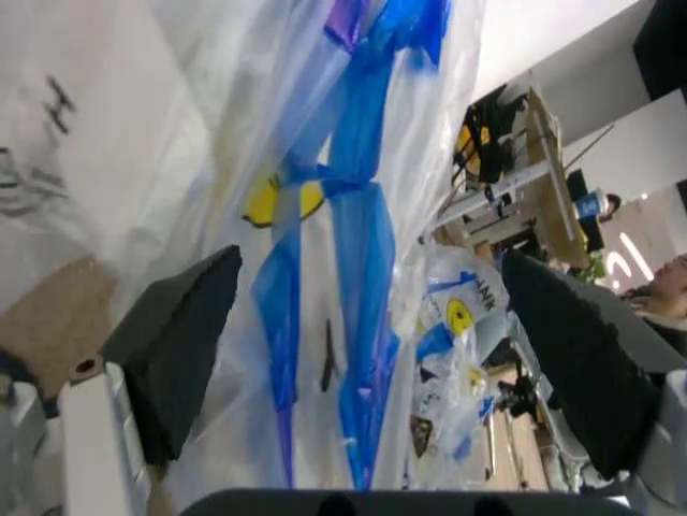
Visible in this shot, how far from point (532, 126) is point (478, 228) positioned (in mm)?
1210

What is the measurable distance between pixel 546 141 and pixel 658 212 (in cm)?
439.4

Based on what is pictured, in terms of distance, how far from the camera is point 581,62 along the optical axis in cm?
462.5

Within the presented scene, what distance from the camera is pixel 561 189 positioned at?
1479 millimetres

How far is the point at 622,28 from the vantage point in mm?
4332

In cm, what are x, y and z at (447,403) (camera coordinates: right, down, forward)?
(23.6, 24.6, 78.8)

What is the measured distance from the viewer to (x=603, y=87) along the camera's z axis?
15.037 feet

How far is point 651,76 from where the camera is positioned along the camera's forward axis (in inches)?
176.62

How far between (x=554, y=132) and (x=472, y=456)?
112.2 cm

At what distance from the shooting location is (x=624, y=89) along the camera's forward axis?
14.885 ft

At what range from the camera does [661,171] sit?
424.0 centimetres

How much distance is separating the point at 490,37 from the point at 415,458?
59.7cm

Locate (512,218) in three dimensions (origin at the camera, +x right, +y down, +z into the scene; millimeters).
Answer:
(1340, -241, 2747)

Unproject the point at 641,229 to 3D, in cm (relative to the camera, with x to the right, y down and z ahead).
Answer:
(394.8, -29.6, 458.2)

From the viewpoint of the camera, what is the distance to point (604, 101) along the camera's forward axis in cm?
456.2

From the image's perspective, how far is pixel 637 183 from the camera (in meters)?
4.285
